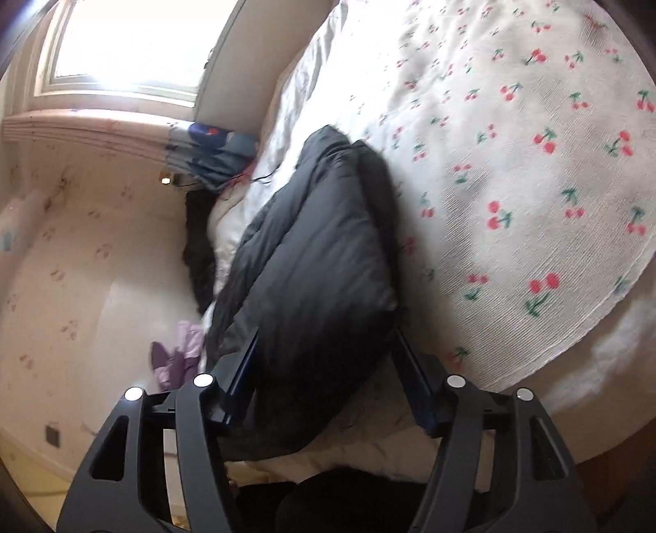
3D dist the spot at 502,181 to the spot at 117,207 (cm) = 203.6
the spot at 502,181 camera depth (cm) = 8.3
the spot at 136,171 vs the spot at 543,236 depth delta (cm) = 108.4
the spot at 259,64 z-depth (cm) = 81.5
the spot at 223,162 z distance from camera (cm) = 103.7
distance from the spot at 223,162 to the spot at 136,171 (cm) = 72.5
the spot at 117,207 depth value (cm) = 129.4
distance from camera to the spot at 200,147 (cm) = 97.9
